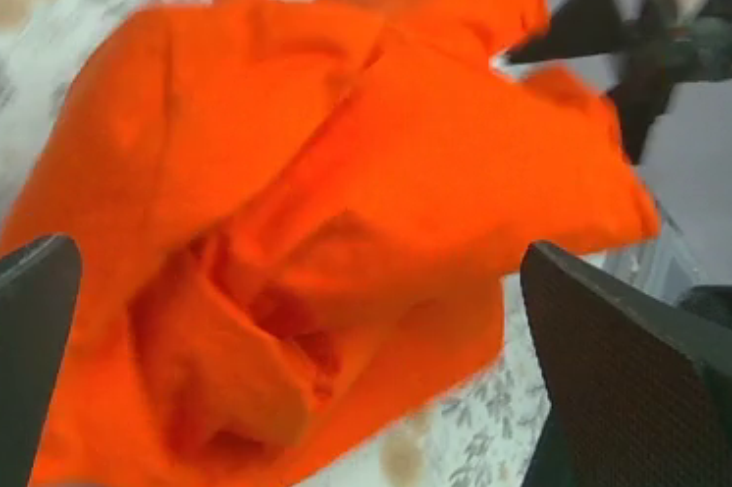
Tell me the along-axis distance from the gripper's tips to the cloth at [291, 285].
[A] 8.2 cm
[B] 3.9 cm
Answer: A
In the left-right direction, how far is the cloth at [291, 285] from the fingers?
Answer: 0.3 cm to the left
